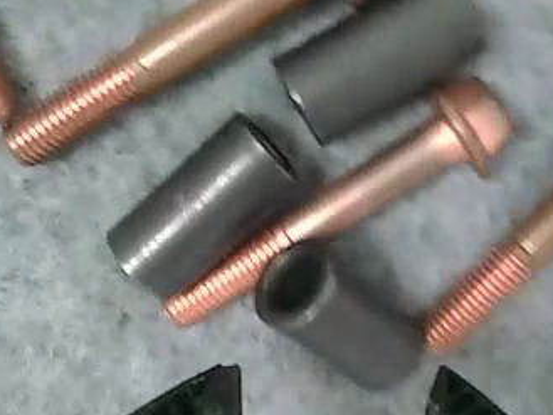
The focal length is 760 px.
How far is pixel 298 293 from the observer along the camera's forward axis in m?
0.143

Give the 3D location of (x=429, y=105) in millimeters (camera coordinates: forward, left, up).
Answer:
(150, -30, 20)

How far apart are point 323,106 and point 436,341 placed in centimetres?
6.1

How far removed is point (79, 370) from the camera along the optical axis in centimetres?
16.1

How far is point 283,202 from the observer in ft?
0.500

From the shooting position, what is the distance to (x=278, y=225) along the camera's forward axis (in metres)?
0.149

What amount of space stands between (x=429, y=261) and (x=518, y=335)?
0.030 meters

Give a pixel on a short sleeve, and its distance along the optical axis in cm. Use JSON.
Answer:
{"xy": [318, 315], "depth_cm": 13.9}

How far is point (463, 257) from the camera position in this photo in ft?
0.534

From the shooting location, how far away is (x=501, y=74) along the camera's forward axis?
0.151m

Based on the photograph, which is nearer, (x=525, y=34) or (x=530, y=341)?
(x=525, y=34)

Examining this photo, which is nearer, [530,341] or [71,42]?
[71,42]

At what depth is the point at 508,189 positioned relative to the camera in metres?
0.159

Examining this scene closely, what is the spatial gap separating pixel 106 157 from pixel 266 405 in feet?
0.217

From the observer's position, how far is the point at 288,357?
6.52 inches

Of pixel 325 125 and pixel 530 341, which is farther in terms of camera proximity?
pixel 530 341

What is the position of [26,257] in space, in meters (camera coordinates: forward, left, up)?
(0.151, 0.050, -0.010)

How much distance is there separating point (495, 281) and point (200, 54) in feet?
0.248
